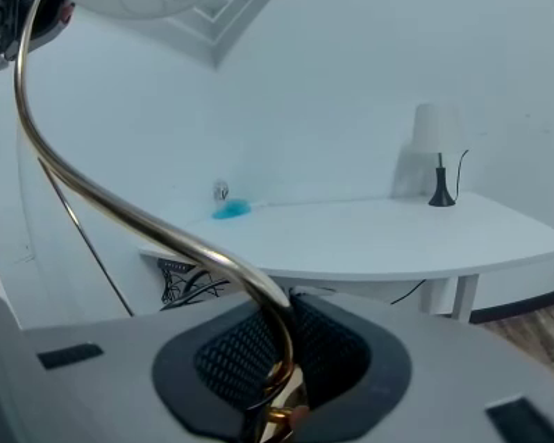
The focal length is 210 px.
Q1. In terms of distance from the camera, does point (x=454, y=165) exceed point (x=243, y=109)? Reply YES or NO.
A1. NO.

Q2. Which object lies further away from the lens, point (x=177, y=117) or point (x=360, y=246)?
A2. Point (x=177, y=117).

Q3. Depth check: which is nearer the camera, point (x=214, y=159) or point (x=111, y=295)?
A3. Point (x=111, y=295).

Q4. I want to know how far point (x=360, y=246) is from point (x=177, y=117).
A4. 87.9 centimetres.

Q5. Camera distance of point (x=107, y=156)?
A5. 56.1 centimetres.

